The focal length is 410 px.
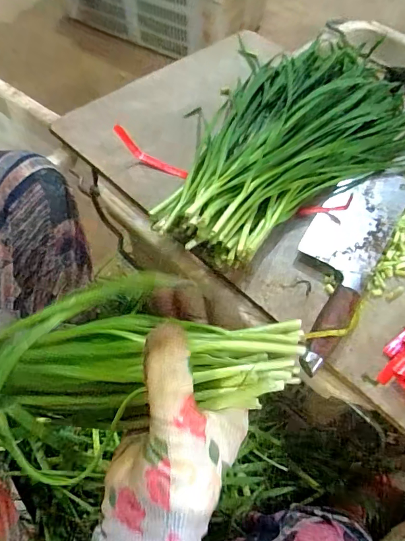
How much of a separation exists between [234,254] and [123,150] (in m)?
0.248

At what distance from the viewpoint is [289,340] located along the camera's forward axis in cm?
24.0

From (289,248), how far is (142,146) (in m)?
0.254

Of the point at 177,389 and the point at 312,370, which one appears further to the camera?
the point at 312,370

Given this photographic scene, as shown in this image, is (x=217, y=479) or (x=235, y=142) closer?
(x=217, y=479)

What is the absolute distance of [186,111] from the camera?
637 mm

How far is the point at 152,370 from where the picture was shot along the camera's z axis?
19.0cm

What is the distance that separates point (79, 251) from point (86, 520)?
286mm

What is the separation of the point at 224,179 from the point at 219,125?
0.434ft

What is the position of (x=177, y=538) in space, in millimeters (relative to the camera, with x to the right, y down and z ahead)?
(-12, 130, 189)

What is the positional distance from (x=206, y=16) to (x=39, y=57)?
0.571 meters

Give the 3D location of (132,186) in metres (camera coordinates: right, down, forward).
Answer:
(-0.089, -0.105, 0.544)

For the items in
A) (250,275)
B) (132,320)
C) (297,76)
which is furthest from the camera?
(297,76)

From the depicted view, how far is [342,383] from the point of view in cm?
40.2

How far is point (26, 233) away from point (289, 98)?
0.386 metres

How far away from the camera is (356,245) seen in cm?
47.8

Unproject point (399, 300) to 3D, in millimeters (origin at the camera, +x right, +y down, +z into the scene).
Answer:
(222, 34, 458)

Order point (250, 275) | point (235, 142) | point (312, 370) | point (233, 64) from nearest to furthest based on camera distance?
point (312, 370) → point (250, 275) → point (235, 142) → point (233, 64)

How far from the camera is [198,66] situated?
70.1cm

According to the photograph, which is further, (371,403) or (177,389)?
(371,403)

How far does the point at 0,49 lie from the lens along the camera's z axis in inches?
58.55

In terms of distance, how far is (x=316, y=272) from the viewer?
471 millimetres

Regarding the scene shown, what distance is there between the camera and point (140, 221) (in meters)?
0.521
